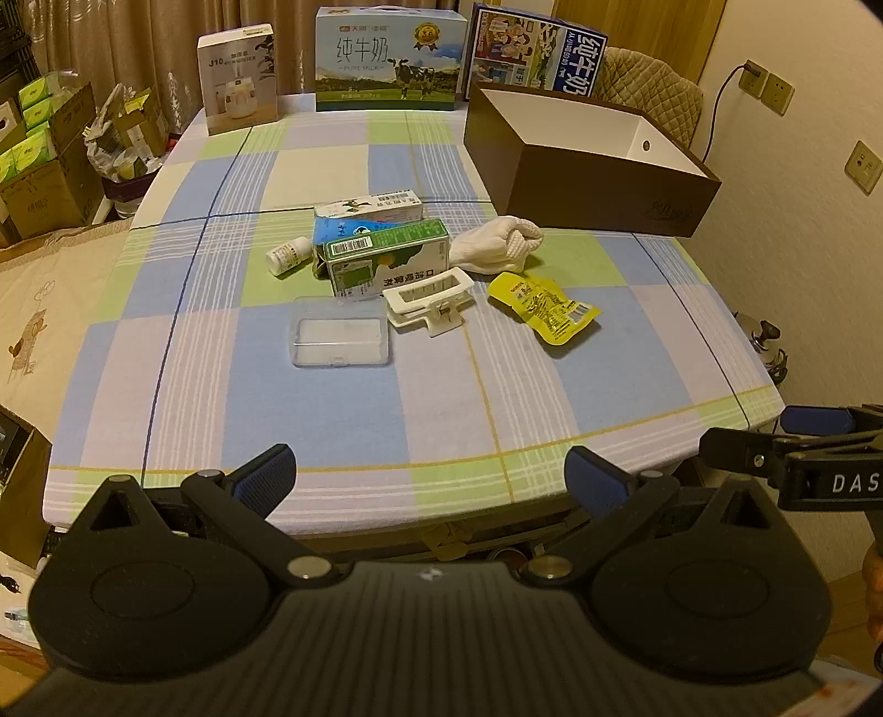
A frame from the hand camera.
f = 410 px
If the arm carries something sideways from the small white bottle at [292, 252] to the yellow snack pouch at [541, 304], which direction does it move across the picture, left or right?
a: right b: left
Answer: a
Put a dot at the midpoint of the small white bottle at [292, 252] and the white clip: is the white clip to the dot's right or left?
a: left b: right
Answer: b
